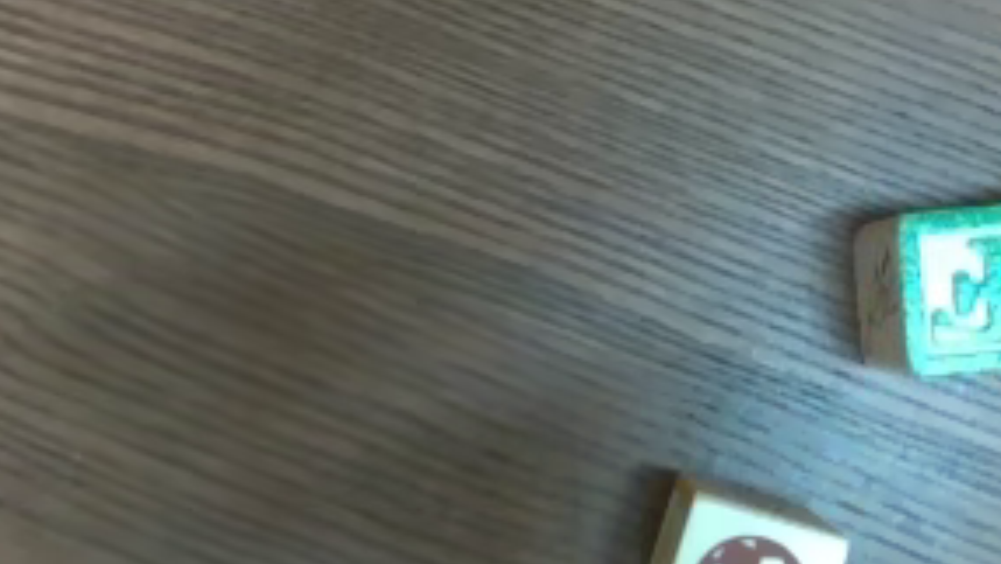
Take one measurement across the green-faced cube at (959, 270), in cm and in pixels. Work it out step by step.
Actual size ~ 2.9 cm
Edge pixels: (954, 212), (969, 369)
Apparent size = sqrt((969 - 954)**2 + (369 - 212)**2) = 158 px
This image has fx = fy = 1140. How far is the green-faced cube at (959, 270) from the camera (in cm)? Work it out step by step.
Depth = focal length * actual size / apparent size = 1140 * 2.9 / 158 = 20.9 cm
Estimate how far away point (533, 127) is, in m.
0.240
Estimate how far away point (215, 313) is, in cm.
24.2
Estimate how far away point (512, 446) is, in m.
0.242
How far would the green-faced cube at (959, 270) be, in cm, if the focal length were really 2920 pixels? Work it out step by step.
Depth = focal length * actual size / apparent size = 2920 * 2.9 / 158 = 53.6 cm
